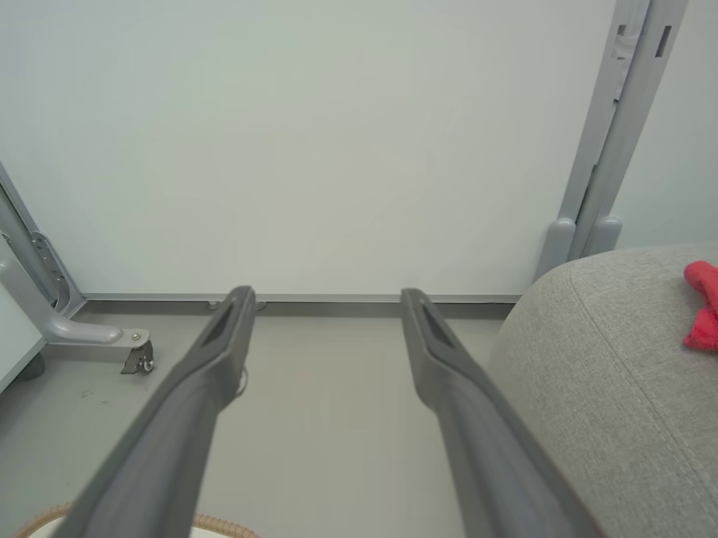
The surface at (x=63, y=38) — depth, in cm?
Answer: 44.9 cm.
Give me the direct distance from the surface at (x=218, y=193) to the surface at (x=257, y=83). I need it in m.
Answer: 0.189 m.
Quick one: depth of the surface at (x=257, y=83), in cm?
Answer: 49.3 cm.
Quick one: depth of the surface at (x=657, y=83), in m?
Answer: 0.494 m.
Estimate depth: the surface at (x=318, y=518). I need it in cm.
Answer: 46.8 cm.
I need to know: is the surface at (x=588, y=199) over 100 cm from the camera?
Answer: No.
